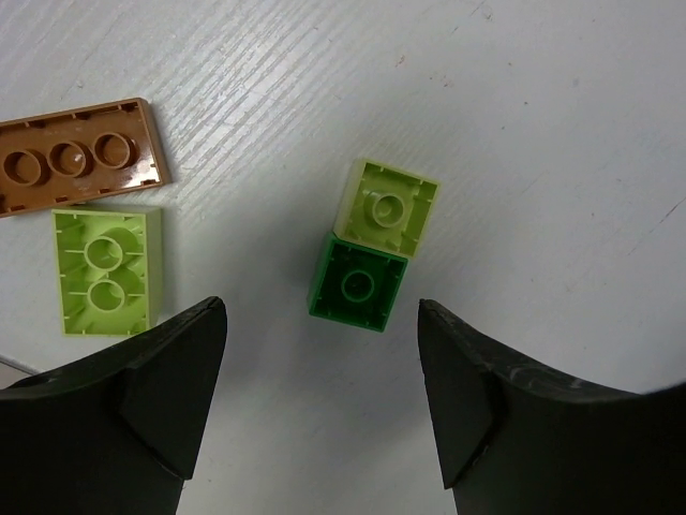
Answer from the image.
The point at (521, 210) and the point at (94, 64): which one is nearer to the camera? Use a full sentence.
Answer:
Comparing the point at (521, 210) with the point at (94, 64), the nearer to the camera is the point at (94, 64).
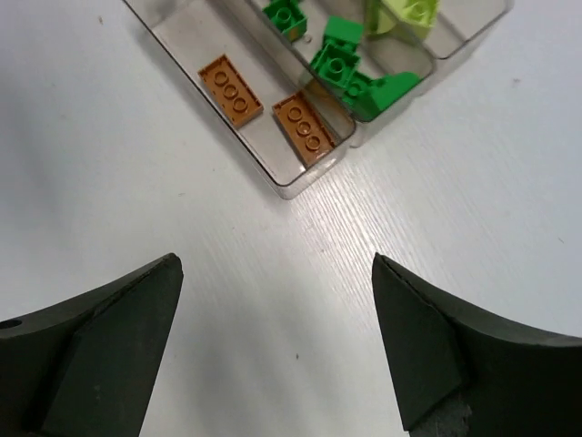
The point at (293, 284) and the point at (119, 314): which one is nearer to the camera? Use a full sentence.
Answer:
Comparing the point at (293, 284) with the point at (119, 314), the nearer to the camera is the point at (119, 314).
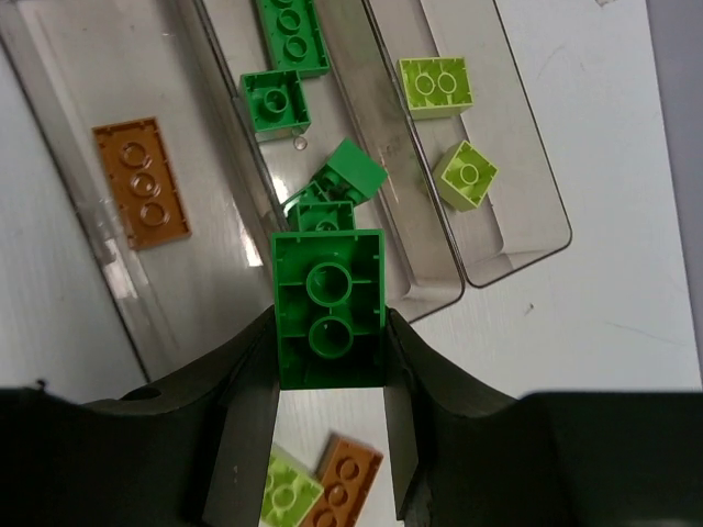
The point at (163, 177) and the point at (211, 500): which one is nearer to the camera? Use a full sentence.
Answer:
Comparing the point at (163, 177) with the point at (211, 500), the nearer to the camera is the point at (211, 500).
